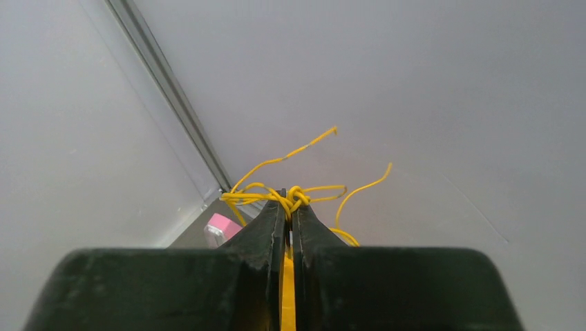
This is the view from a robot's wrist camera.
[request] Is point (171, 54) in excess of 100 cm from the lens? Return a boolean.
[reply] false
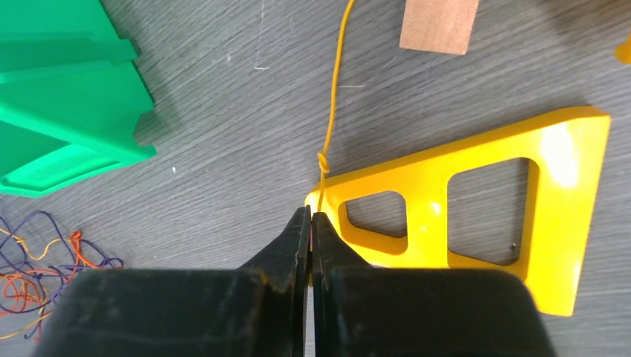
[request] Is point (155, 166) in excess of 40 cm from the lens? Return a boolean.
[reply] false
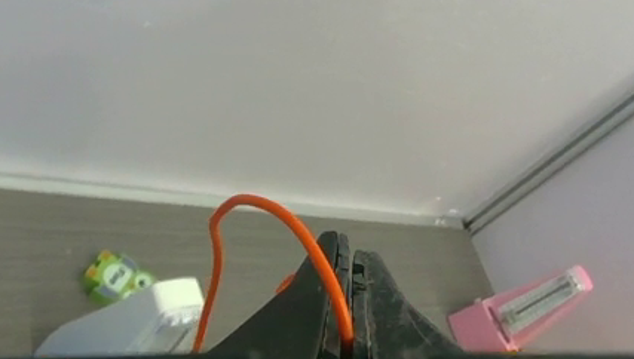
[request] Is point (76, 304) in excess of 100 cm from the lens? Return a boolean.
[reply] false
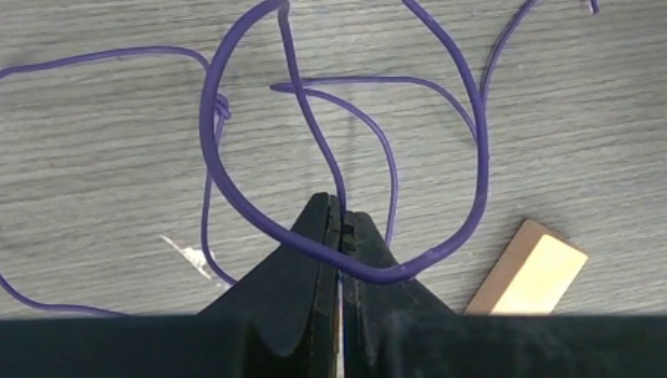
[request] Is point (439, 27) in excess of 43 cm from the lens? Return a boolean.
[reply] false
